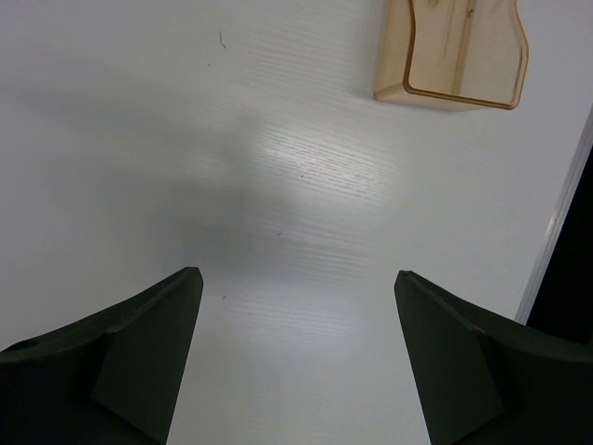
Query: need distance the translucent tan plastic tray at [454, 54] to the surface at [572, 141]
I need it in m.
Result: Just about 0.135 m.
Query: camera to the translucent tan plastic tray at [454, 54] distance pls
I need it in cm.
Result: It's 28.0 cm away.
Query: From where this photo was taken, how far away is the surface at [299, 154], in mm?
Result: Roughly 279 mm from the viewpoint.
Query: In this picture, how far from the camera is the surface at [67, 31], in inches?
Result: Roughly 9.5 in from the viewpoint.
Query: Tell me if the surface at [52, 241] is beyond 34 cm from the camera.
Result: no
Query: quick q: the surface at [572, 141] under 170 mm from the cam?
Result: no
